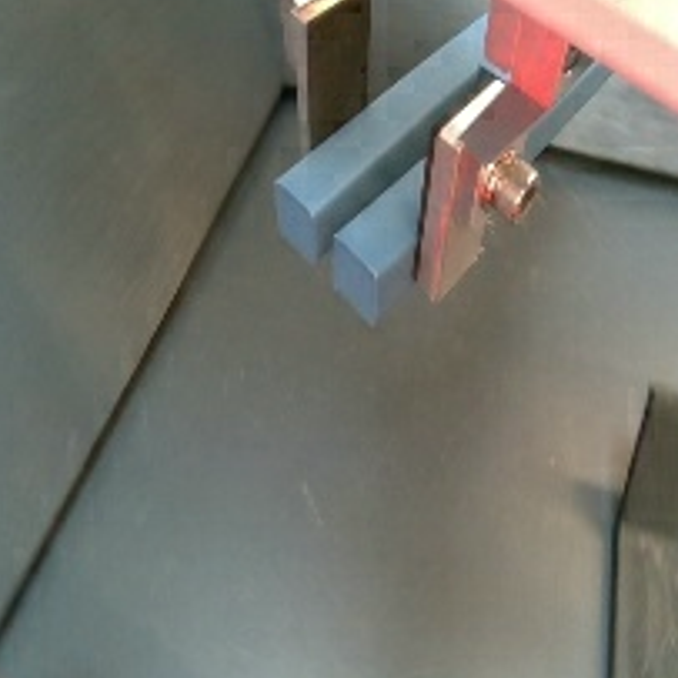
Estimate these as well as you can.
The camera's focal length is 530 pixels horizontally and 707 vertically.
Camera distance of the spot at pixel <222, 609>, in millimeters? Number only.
198

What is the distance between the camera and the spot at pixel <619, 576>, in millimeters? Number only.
186

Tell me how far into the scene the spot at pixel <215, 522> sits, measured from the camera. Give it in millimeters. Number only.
212

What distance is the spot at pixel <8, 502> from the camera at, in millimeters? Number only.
200

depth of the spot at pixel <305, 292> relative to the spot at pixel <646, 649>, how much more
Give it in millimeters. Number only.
84

